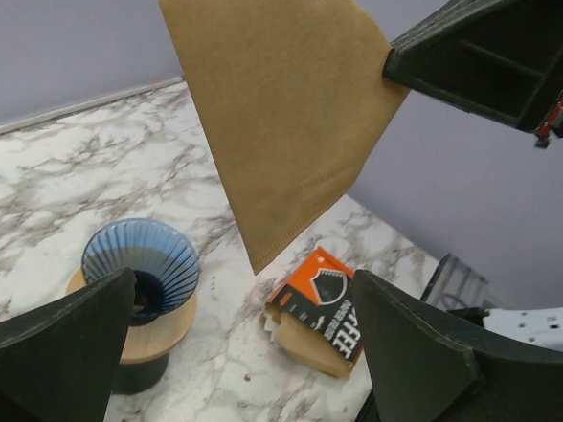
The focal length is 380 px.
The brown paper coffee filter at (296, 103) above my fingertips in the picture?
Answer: yes
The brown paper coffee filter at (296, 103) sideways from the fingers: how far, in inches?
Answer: right: 0.8 in
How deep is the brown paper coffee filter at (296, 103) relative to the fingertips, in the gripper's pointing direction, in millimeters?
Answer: 43 mm
